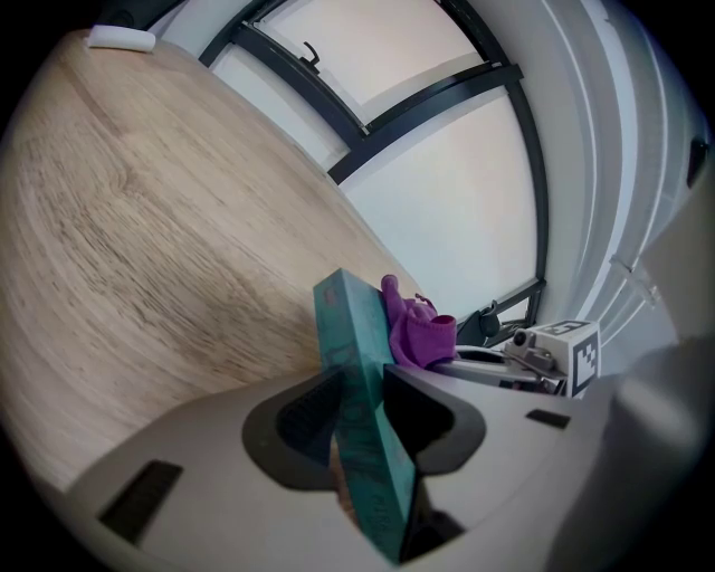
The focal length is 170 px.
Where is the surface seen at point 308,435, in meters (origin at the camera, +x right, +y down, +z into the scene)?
(-0.023, 0.070, 0.062)

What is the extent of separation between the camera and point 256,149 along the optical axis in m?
0.180

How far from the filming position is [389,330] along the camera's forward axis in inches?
5.55

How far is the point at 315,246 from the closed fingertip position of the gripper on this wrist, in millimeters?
141

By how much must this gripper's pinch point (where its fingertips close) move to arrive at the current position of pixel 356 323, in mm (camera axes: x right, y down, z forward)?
(-9, -27, 5)

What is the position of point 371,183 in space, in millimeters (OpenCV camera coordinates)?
(63, -493, 736)

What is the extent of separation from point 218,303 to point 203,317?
0.012 metres

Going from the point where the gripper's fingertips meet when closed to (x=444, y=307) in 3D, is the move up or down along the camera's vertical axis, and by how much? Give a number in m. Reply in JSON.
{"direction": "down", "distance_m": 0.135}

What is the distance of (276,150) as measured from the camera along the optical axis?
0.232 meters

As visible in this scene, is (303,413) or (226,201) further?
(226,201)

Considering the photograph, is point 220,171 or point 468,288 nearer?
point 220,171

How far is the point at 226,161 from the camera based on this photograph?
12.2 cm

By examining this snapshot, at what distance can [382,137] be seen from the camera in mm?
534

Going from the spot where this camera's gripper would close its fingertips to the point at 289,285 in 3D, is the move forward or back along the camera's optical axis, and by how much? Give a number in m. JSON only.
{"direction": "forward", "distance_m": 0.020}

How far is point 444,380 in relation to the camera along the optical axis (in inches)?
2.82

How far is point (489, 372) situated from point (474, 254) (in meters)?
1.157

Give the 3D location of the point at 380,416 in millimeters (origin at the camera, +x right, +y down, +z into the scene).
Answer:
(14, 82, 90)

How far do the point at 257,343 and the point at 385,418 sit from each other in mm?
92

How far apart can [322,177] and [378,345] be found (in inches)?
16.29

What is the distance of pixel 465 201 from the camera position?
2.558 feet

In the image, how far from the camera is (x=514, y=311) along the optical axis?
60.58 inches

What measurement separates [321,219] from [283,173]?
0.092 meters

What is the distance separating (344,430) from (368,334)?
0.227 feet

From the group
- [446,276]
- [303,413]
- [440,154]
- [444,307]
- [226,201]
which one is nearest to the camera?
[303,413]

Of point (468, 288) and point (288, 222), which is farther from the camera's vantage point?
point (468, 288)

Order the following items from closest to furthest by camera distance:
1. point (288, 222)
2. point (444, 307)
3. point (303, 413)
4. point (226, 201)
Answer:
point (303, 413) → point (226, 201) → point (288, 222) → point (444, 307)

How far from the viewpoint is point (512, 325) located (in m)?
1.739
